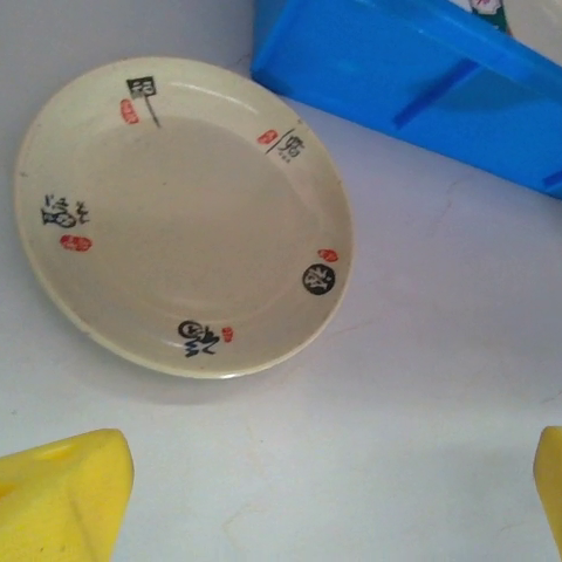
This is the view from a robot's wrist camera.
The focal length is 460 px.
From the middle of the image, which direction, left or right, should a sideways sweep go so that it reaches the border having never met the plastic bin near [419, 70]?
left
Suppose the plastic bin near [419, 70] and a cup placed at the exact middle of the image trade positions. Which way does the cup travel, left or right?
right
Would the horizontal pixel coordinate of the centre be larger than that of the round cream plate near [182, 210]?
yes
